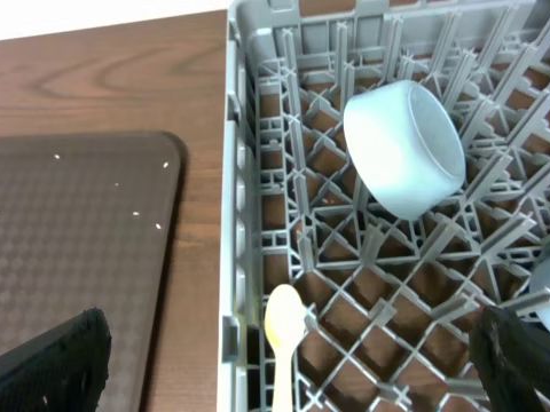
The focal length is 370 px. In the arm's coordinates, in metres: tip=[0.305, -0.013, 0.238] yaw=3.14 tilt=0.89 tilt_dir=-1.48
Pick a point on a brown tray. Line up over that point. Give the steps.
Brown tray: at (48, 206)
Going straight down, the gripper lands at: (320, 373)
Error right in the image ≈ -0.295 m
Error up in the image ≈ 0.168 m
Image right, in the arm's axes = (cos(yaw), sin(yaw)) = (cos(3.14), sin(3.14)) = (-1.000, 0.002)
Image up, in the arm's axes = (-sin(yaw), cos(yaw)) = (-0.002, -1.000)
Move = error right × image right + error up × image up = -0.295 × (-1.000, 0.002) + 0.168 × (-0.002, -1.000) = (0.295, -0.169) m
Goal = tip + move = (0.305, -0.013) + (0.295, -0.169) = (0.600, -0.182) m
Length of the move = √(0.295² + (-0.169)²) = 0.340 m
Lined up before the move (within 0.02 m)? 0.340 ≥ 0.02, so no
